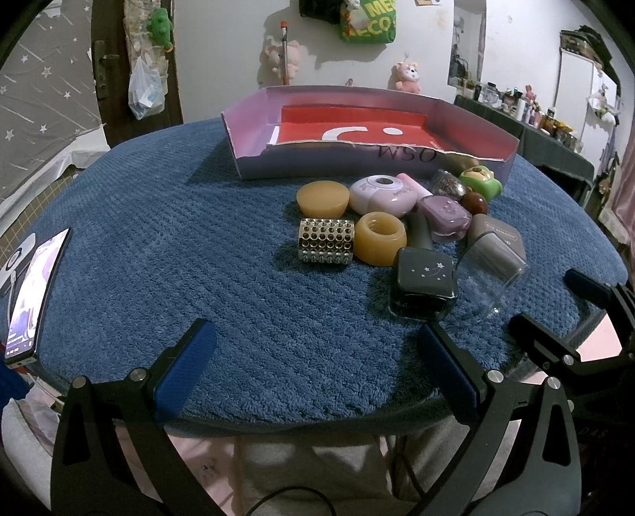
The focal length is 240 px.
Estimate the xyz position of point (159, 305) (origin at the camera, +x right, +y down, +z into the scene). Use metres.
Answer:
(-0.091, 0.030, 0.120)

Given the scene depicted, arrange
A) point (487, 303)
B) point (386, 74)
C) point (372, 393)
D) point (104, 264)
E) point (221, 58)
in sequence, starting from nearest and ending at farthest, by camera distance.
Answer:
point (372, 393) → point (487, 303) → point (104, 264) → point (221, 58) → point (386, 74)

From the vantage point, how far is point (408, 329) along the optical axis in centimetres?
11.3

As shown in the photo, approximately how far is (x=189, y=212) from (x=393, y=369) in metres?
0.186

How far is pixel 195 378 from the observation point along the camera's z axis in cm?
8.2

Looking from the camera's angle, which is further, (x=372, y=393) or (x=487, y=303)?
(x=487, y=303)

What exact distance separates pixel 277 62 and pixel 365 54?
1.737 feet

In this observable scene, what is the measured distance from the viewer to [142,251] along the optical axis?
0.151 meters

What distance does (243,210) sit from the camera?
0.184m

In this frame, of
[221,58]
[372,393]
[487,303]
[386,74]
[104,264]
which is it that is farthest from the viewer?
[386,74]

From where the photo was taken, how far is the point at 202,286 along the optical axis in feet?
0.430

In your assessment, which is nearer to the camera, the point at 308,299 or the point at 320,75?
the point at 308,299

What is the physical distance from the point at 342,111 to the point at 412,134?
4.79 inches

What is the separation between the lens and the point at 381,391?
0.091m

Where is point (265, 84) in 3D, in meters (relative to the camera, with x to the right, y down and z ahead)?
(-0.299, -1.012, 1.196)

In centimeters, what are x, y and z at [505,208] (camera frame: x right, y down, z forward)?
(20.2, -4.7, 19.9)

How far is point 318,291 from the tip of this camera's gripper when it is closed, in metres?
0.015

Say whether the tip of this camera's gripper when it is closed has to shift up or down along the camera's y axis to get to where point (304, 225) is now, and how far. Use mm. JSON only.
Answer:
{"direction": "up", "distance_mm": 50}

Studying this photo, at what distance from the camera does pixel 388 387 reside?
93 mm

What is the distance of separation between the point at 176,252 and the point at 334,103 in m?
0.347

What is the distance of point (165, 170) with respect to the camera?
25.4cm

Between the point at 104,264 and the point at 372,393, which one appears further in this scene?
the point at 104,264

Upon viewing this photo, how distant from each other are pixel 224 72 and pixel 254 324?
1.575m

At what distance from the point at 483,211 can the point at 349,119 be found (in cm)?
29.0

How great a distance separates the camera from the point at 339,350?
0.107 metres

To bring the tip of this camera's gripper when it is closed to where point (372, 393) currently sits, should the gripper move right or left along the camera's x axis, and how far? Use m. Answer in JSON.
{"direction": "right", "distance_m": 0.025}

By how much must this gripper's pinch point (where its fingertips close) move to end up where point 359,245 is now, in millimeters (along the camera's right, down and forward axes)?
(26, -40, 11)
